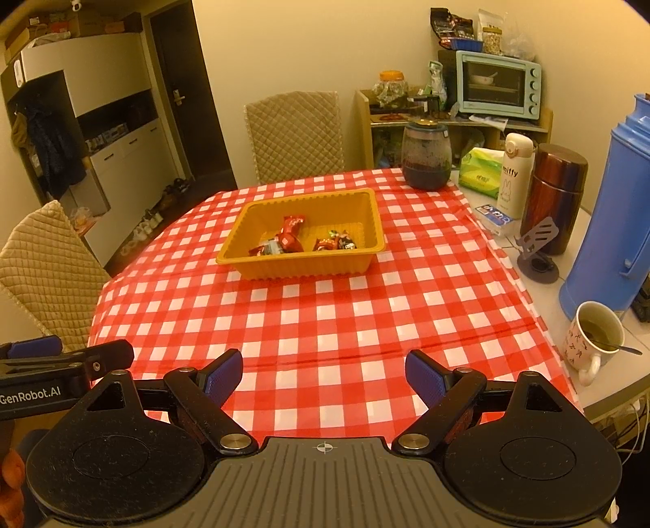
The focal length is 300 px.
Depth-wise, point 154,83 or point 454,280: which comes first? Point 454,280.
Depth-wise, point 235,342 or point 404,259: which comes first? Point 235,342.
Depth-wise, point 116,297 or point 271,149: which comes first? Point 116,297.
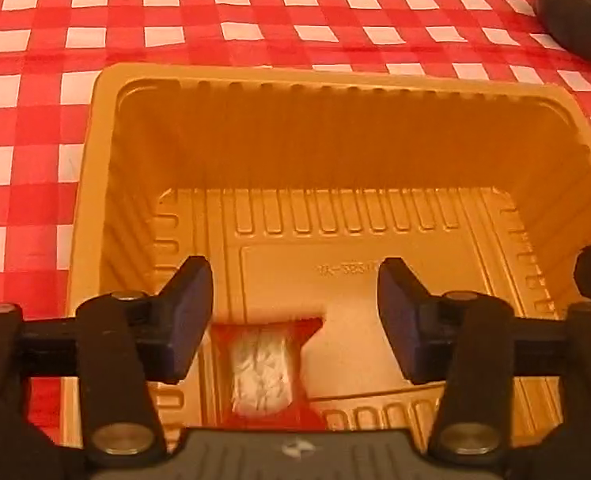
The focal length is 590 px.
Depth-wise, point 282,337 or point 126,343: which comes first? Point 126,343.
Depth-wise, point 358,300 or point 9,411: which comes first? Point 9,411.
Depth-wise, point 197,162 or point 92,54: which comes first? Point 197,162.
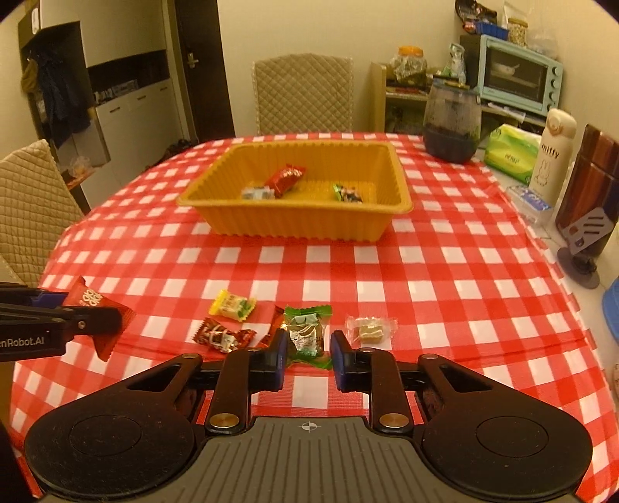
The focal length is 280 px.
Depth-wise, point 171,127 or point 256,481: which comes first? Point 256,481.
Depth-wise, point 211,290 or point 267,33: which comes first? Point 211,290.
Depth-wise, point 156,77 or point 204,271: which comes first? Point 204,271.
